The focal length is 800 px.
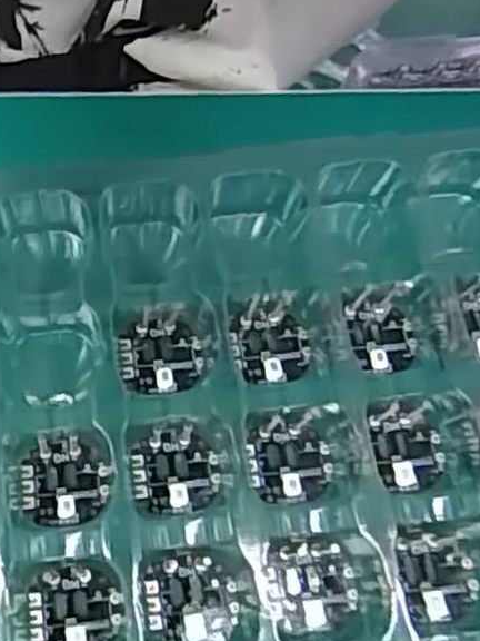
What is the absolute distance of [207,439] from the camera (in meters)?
0.229

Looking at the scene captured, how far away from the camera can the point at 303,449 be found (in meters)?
0.234

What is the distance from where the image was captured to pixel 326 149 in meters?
0.230

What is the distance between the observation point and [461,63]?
707 millimetres

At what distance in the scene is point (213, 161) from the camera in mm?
228

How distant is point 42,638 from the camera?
212 mm

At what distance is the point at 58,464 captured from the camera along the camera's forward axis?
0.222m

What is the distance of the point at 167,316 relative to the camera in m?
0.234
